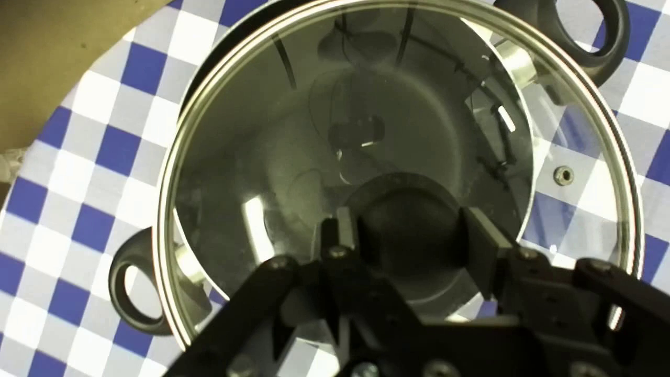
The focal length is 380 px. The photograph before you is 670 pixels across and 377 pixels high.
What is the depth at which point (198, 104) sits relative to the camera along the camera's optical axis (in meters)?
0.20

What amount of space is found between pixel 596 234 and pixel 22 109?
1563 mm

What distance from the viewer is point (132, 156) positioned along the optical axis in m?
0.39

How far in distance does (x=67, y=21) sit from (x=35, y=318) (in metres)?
1.13

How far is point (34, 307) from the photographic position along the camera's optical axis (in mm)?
424

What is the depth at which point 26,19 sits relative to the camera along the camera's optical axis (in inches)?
47.76

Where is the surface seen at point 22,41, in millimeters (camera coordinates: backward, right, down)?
(-1222, -991, -469)

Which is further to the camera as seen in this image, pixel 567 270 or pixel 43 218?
pixel 43 218

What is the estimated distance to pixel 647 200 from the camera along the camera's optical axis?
0.33 meters

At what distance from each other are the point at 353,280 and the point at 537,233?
0.964ft

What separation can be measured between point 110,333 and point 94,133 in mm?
213

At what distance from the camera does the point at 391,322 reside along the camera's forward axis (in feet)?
0.29

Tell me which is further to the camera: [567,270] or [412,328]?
[567,270]

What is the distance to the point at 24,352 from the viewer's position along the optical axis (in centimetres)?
42.9

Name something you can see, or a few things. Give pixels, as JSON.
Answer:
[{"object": "lid", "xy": [576, 125]}]

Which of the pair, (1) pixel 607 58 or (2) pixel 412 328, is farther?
(1) pixel 607 58

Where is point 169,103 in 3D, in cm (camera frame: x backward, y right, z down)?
(-38.3, -16.4, -8.5)

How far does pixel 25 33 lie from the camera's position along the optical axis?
1219mm
